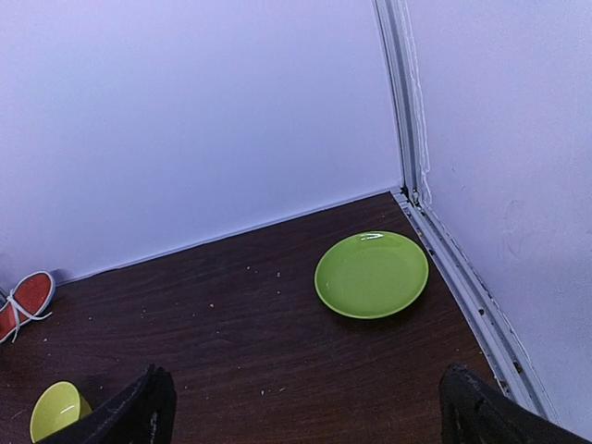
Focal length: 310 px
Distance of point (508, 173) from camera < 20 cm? no
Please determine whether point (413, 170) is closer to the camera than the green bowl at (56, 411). no
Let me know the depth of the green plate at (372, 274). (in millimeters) Maybe 399 mm.
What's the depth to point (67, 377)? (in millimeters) Depth: 380 mm.
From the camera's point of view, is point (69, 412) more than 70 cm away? no
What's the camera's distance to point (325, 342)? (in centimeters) Roughly 35.1 cm from the viewpoint.
